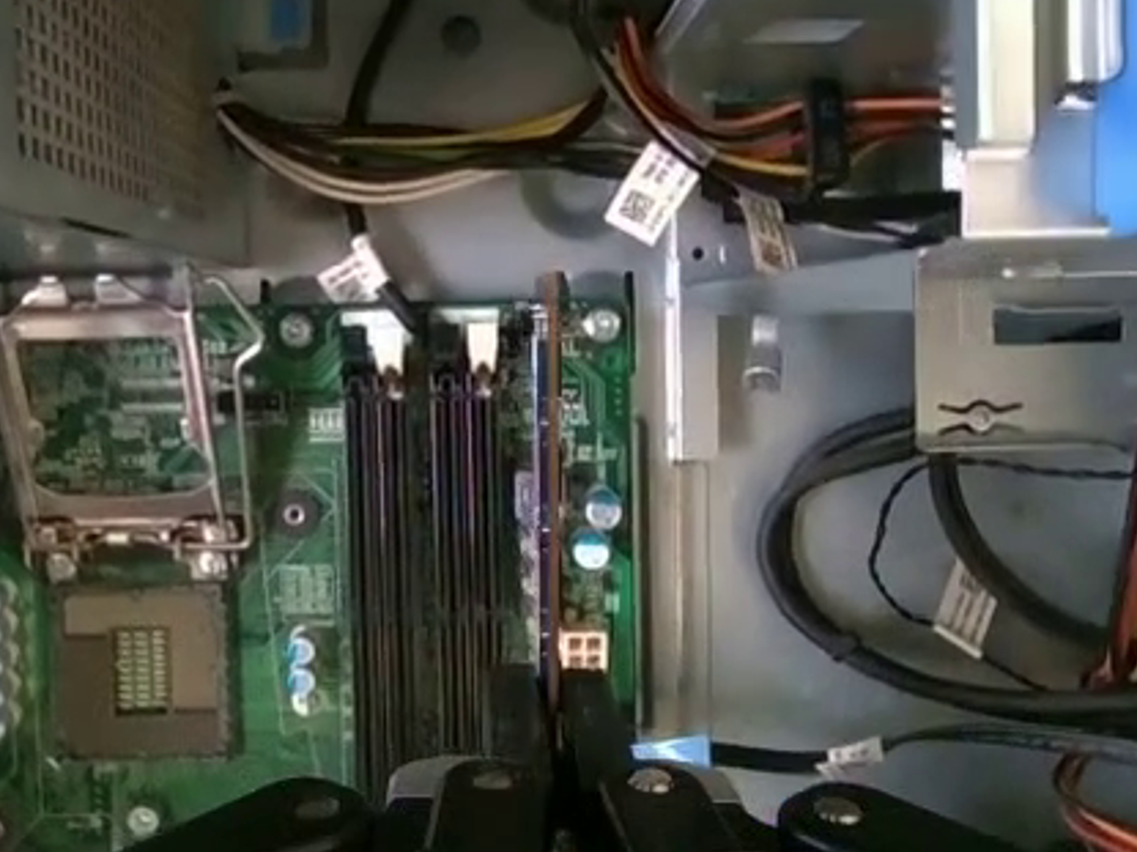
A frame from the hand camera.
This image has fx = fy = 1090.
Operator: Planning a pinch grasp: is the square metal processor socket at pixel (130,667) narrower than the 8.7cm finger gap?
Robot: Yes
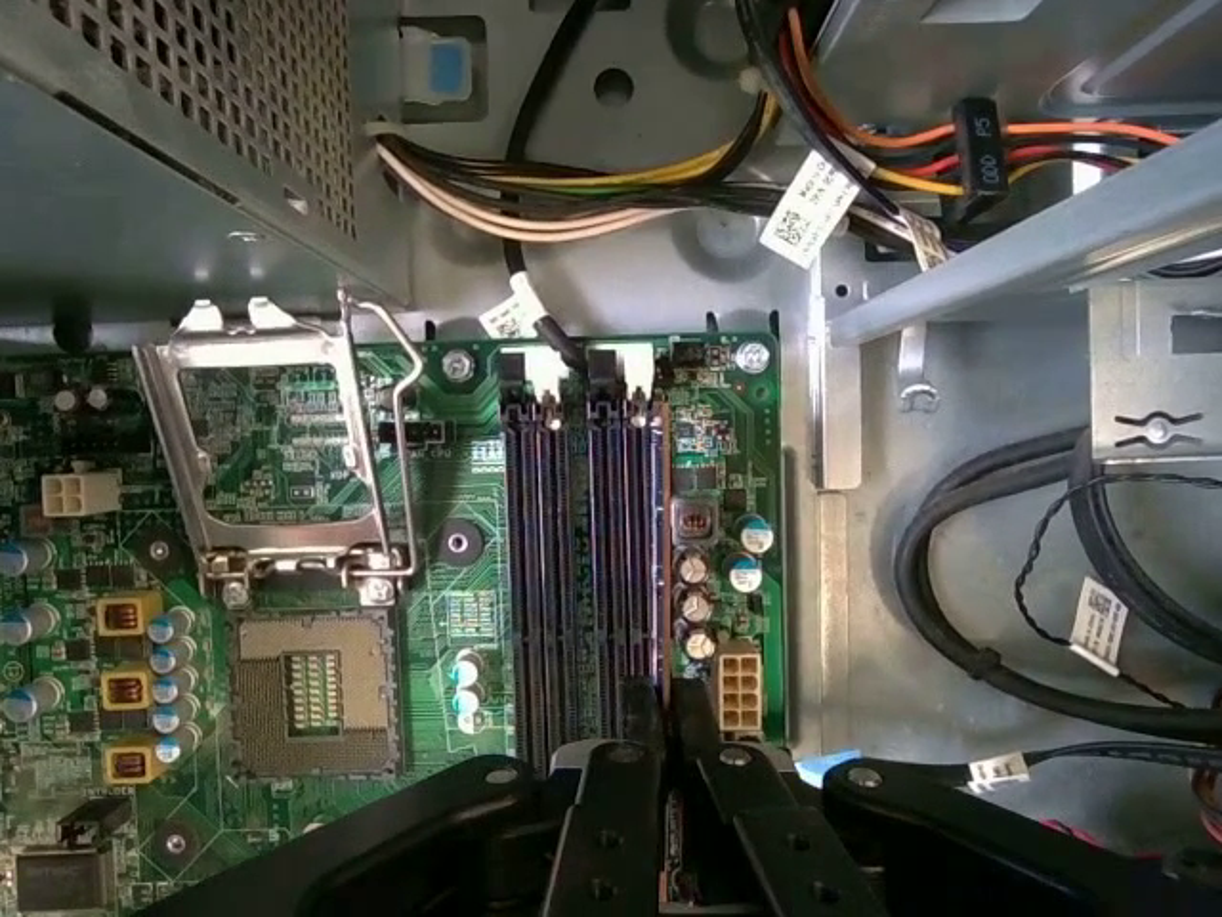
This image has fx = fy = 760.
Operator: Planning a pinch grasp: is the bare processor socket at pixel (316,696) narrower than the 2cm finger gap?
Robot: No
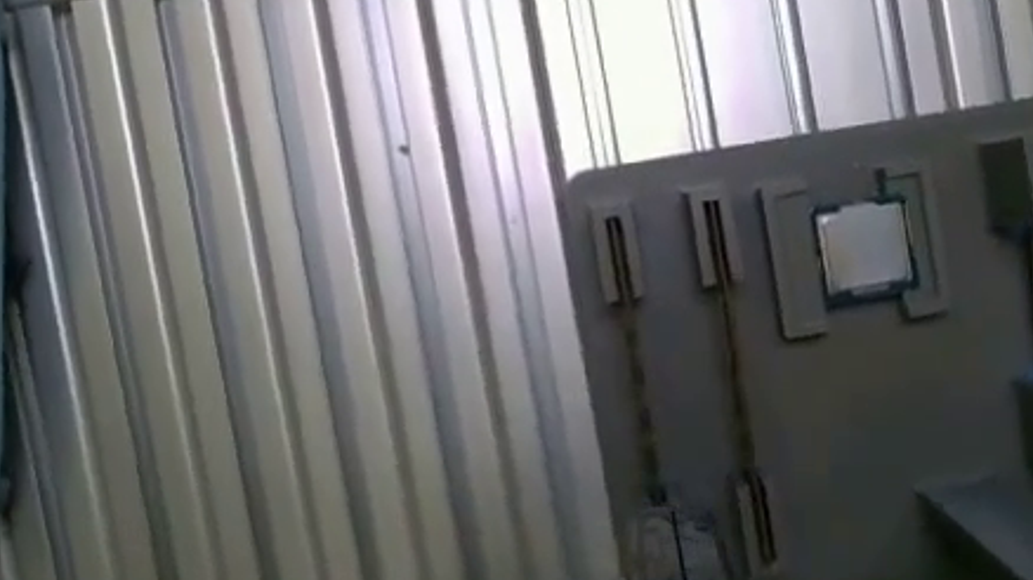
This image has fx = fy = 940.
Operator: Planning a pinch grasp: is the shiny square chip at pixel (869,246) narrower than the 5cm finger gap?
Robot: Yes
